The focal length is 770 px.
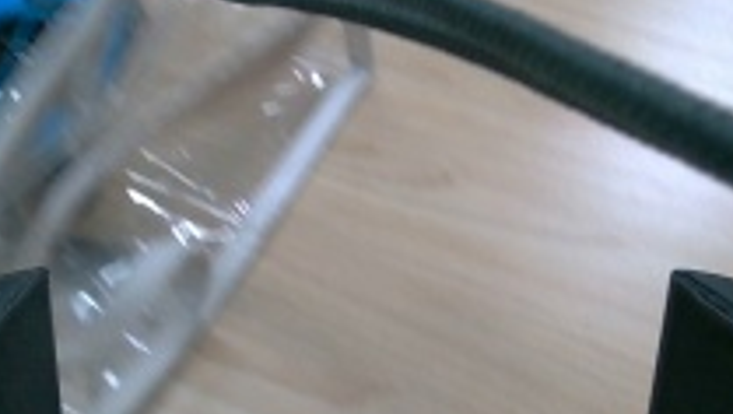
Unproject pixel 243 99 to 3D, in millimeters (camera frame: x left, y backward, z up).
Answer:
(53, -324, 45)

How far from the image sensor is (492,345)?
0.25 meters

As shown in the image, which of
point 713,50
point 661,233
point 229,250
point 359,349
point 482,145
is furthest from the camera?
point 713,50

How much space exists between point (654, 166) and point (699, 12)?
123mm

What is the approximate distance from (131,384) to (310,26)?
20.4 centimetres

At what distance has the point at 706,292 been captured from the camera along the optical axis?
0.289ft

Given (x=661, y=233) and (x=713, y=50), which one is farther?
(x=713, y=50)

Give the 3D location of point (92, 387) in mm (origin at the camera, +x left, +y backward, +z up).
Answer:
(84, -225, -56)

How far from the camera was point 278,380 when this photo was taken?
23.5cm

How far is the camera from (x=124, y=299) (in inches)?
9.74

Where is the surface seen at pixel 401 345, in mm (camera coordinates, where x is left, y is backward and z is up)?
(-11, -249, -45)

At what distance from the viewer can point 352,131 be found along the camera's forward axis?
1.039ft

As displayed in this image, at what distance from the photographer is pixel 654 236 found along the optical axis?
292mm

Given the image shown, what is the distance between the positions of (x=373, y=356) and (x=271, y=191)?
0.08 meters

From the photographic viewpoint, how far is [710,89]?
0.36m

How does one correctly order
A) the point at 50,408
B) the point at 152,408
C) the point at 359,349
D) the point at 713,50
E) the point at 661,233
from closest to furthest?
the point at 50,408 → the point at 152,408 → the point at 359,349 → the point at 661,233 → the point at 713,50

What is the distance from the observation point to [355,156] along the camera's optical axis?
0.31 metres

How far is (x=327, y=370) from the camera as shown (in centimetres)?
24.0

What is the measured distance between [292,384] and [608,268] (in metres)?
0.12

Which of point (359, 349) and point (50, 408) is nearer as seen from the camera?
point (50, 408)

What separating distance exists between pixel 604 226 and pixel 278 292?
0.411ft

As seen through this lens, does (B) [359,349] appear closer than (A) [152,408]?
No

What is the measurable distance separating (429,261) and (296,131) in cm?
8.1
